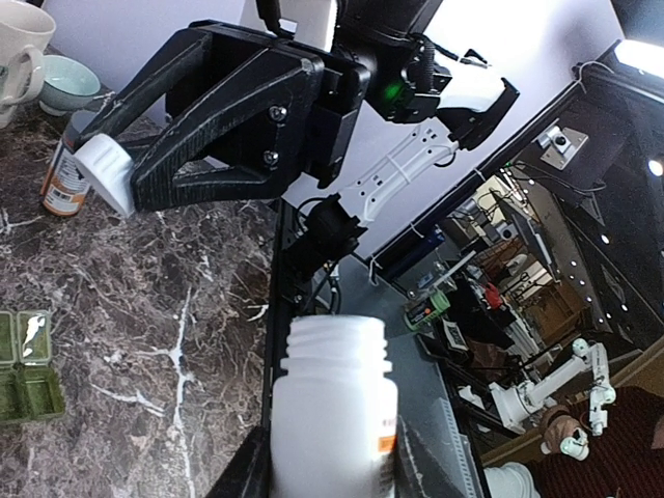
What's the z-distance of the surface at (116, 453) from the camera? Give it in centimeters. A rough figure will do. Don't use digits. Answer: Twenty-two centimetres
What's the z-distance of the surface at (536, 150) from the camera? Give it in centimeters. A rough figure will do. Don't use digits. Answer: Seventy-three centimetres
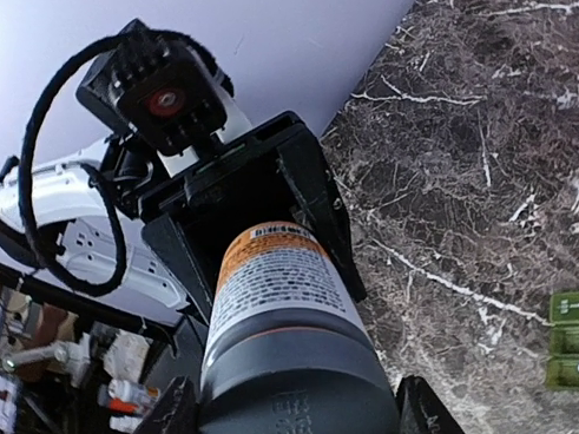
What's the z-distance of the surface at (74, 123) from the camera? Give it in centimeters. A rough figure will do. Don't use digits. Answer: Sixty centimetres
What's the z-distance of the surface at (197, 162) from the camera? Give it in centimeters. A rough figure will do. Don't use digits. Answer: Twenty-one centimetres
